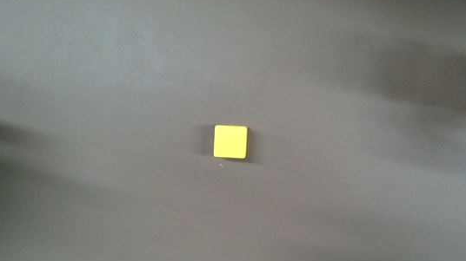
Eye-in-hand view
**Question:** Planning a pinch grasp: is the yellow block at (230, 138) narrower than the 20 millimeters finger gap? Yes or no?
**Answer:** no

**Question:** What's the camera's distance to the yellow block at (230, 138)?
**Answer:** Roughly 52.0 centimeters from the viewpoint.

